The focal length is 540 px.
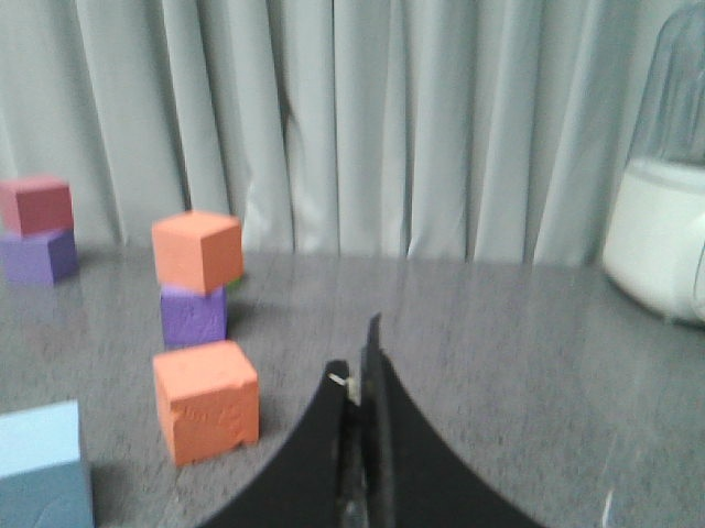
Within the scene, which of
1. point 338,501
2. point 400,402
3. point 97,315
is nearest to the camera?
point 338,501

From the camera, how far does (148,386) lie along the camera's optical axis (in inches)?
18.97

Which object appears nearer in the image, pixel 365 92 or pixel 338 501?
pixel 338 501

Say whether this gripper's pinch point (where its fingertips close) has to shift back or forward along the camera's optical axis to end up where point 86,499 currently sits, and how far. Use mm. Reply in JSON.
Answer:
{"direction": "forward", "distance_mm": 209}

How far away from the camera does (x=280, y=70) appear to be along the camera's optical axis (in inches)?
29.63

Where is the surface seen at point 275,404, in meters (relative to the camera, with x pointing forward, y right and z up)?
(0.463, -0.062, -0.130)

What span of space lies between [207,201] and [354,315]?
309 millimetres

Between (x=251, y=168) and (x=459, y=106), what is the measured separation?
12.03 inches

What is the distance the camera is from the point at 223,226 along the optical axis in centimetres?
53.2

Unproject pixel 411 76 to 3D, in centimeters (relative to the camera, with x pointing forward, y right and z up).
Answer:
(74.0, 8.5, 23.8)

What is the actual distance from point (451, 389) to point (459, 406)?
0.075 ft

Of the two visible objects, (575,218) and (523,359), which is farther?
(575,218)

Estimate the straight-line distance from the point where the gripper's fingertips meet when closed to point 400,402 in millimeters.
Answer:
25

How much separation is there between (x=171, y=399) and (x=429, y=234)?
0.513 metres

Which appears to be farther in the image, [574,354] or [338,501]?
[574,354]

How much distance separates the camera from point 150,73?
740mm

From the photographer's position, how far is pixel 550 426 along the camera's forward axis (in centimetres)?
45.2

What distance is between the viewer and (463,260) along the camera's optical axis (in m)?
0.808

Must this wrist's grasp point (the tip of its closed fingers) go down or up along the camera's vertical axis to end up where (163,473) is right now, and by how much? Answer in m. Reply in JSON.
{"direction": "down", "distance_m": 0.125}

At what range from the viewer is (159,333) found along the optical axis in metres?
0.567

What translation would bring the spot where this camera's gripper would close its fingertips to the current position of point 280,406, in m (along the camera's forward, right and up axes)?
(0.343, -0.061, -0.099)

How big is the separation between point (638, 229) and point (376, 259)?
1.116ft

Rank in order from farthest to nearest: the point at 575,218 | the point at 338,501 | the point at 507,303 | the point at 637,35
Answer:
1. the point at 575,218
2. the point at 637,35
3. the point at 507,303
4. the point at 338,501

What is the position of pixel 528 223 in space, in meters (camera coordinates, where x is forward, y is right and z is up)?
(0.809, 0.267, 0.041)

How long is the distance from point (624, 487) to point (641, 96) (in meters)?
0.535

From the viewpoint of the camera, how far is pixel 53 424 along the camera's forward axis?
1.110 ft

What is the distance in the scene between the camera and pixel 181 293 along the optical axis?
1.724 feet
